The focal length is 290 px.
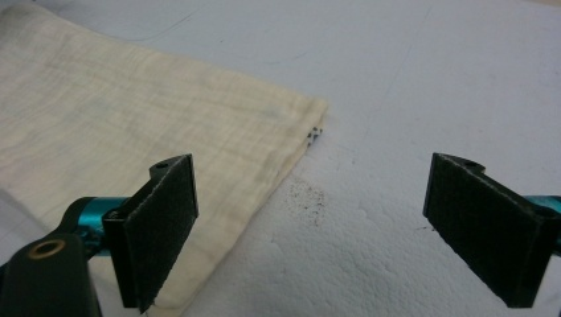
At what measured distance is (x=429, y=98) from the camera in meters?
0.19

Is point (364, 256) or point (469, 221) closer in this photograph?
point (469, 221)

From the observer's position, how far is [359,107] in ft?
0.62

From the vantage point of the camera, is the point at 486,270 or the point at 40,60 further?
the point at 40,60

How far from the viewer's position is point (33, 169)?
17.0 cm

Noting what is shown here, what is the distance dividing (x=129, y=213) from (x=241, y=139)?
0.375 feet

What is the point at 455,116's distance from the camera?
0.18 metres

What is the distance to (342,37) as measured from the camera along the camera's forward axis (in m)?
0.24

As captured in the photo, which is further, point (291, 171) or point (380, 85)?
point (380, 85)

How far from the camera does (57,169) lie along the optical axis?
0.554 feet

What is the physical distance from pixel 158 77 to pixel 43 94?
0.09 metres

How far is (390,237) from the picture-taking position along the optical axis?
5.33 inches

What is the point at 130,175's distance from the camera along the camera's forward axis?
0.16 m

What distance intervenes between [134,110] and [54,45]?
131mm

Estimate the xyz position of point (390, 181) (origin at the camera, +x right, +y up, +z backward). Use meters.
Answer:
(0.060, -0.012, -0.154)

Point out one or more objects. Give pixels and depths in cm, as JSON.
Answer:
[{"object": "cloth", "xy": [132, 124], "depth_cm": 18.9}]

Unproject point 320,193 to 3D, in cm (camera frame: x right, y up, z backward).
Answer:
(2.2, -1.8, -15.1)

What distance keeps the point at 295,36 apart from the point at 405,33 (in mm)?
93
